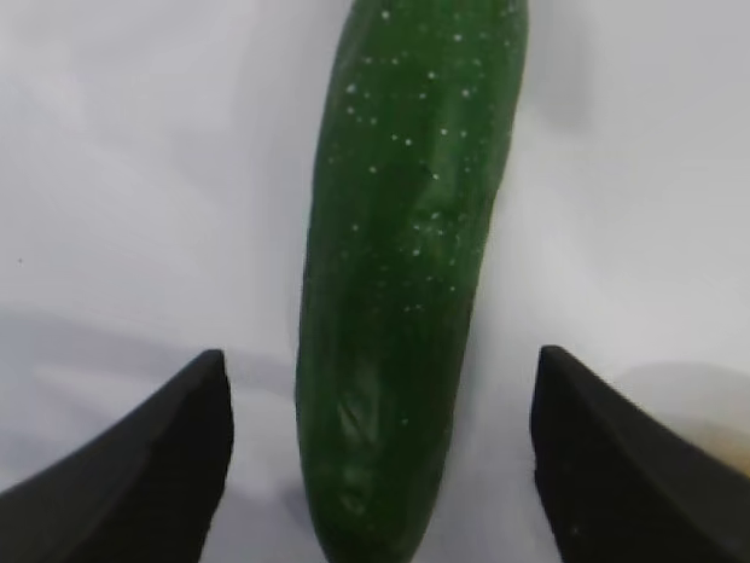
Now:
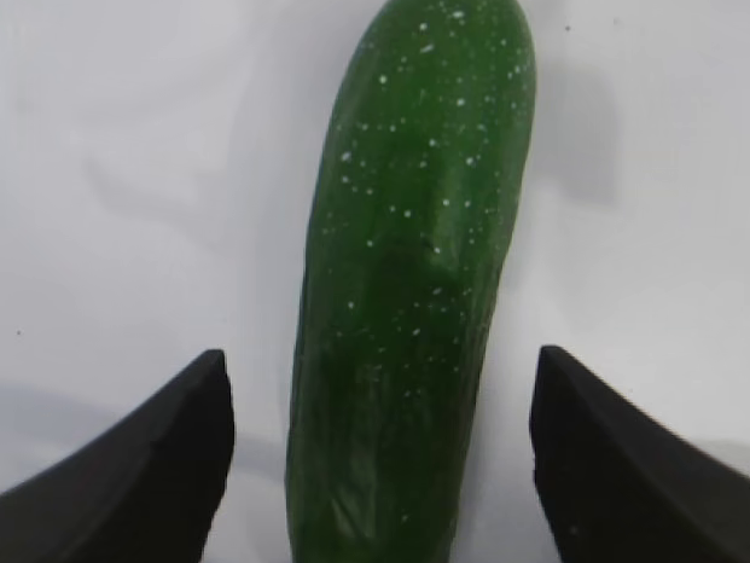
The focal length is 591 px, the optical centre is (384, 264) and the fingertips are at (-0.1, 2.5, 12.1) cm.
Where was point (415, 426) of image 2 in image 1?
[414, 341]
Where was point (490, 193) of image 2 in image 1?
[485, 125]
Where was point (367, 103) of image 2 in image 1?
[371, 37]
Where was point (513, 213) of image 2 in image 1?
[507, 145]
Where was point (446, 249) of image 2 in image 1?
[443, 176]
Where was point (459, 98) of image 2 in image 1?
[456, 33]
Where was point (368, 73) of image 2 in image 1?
[371, 9]
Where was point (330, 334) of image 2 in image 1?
[336, 255]
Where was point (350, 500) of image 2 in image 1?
[355, 406]
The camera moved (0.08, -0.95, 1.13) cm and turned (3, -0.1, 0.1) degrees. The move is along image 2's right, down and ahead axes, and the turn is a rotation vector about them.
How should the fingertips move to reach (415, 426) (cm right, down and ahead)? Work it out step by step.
Same point in image 1: (414, 341)
Lens distortion: small
Without the rotation = (414, 341) rotated by (-3, 0.1, -0.1) degrees = (415, 373)
Disparity in y = 373 - 426 = -53 px
Pixels from centre = 373 - 264 = 109 px
Depth = (focal length * move down - pixels from centre * move ahead) / disparity = (591 * (-0.95) - 109 * 1.13) / (-53) = (-561.45 - 123.17) / (-53) = -684.62 / (-53) = 12.9 cm
Right of the camera = (x - centre x) * depth / focal length = (415 - 384) * 12.9 / 591 = 0.7 cm
Down from the camera = (y - centre y) * depth / focal length = (426 - 264) * 12.9 / 591 = 3.5 cm
Offset = (right, down, depth) - fingertips = (0.7, 3.5, 12.9) - (-0.1, 2.5, 12.1) = (0.8, 1.0, 0.8) cm
Between the fingers? maybe
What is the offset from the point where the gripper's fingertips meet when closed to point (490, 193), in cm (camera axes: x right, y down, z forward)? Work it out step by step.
Same point in image 1: (485, 125)
Lens distortion: small
Without the rotation = (485, 125) rotated by (-3, 0.1, -0.1) degrees = (485, 157)
Disparity in y = 157 - 193 = -36 px
Pixels from centre = 157 - 264 = -107 px
Depth = (focal length * move down - pixels from centre * move ahead) / disparity = (591 * (-0.95) - (-107) * 1.13) / (-36) = (-561.45 - (-120.91)) / (-36) = -440.54 / (-36) = 12.2 cm
Right of the camera = (x - centre x) * depth / focal length = (490 - 384) * 12.2 / 591 = 2.2 cm
Down from the camera = (y - centre y) * depth / focal length = (193 - 264) * 12.2 / 591 = -1.5 cm
Offset = (right, down, depth) - fingertips = (2.2, -1.5, 12.2) - (-0.1, 2.5, 12.1) = (2.3, -4.0, 0.1) cm
Between the fingers? no
